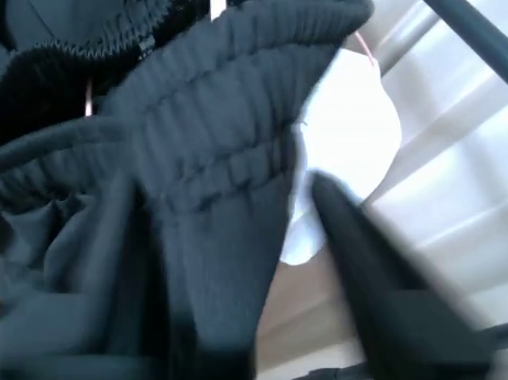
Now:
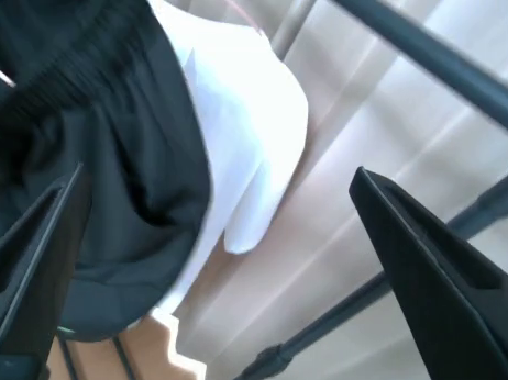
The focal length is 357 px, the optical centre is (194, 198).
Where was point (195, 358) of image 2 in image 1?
hidden
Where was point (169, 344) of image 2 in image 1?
hidden
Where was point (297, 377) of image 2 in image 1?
out of view
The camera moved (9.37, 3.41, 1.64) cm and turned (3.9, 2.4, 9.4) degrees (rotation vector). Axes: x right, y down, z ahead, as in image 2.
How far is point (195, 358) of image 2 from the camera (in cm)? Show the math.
In image 1: hidden, so can't triangulate
Depth ≈ 122.1 cm
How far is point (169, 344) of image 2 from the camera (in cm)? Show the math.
In image 1: hidden, so can't triangulate
Depth ≈ 122.5 cm
